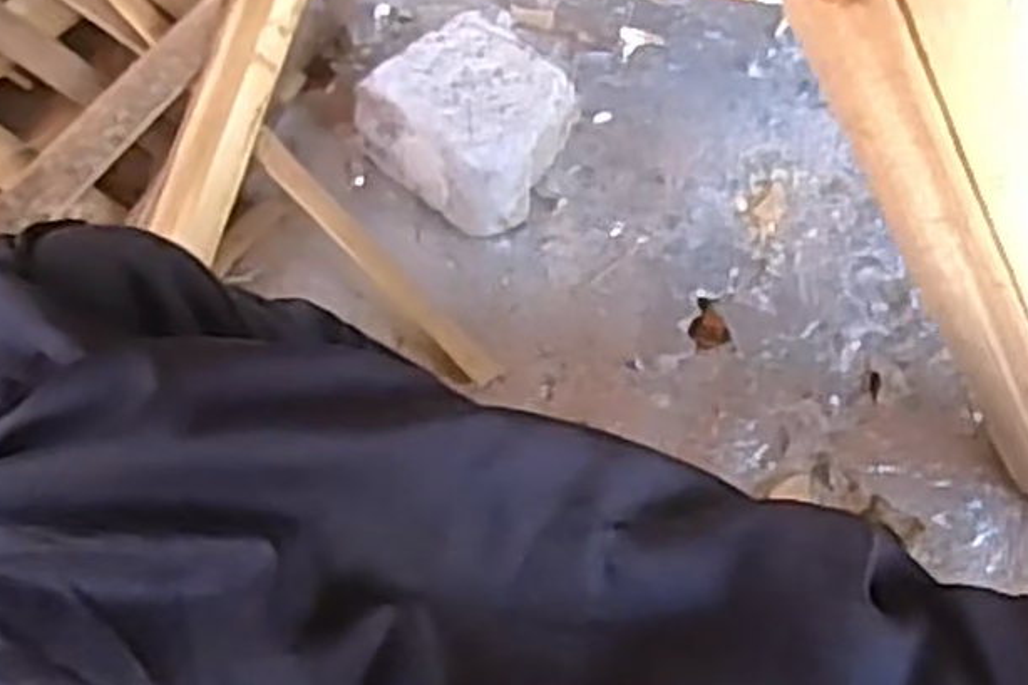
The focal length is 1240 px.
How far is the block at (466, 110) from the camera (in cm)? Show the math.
Edge pixels: (358, 83), (528, 217)
Real size ≈ 15.5 cm
Size in pixels = √((528 - 358)² + (217 - 83)²) = 216 px
Distance from the camera = focal length · real size / size in pixels = 1240 · 15.5 / 216 = 89.0 cm
